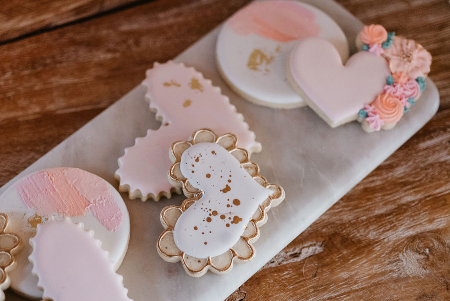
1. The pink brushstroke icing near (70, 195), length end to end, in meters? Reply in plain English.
It comes to about 0.057 m.
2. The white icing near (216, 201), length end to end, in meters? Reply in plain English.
It comes to about 0.058 m.
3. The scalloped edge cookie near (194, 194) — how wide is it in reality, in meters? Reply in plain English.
Roughly 0.076 m.
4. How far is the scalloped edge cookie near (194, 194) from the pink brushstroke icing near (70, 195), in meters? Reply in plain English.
It's about 0.067 m.
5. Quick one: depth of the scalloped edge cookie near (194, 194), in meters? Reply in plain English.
0.327 m or so.
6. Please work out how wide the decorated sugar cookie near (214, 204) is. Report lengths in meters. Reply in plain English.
I'd estimate 0.075 m.
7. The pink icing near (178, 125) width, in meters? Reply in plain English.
Best guess: 0.079 m.
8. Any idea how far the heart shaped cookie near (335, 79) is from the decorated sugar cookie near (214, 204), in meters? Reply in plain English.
I get 0.111 m.
